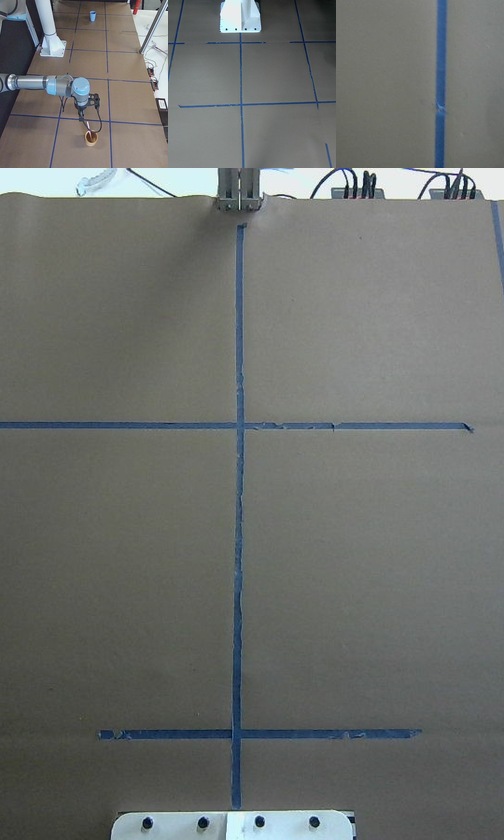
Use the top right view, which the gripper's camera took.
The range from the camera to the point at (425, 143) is 35.0 centimetres.
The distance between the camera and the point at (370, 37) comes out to 34.4 centimetres.
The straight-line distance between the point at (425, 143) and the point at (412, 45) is 10.2 centimetres.
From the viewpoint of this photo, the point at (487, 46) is 34.0 centimetres away.
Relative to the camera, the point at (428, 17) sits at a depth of 34.0 centimetres.
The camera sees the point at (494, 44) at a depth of 34.0 centimetres.
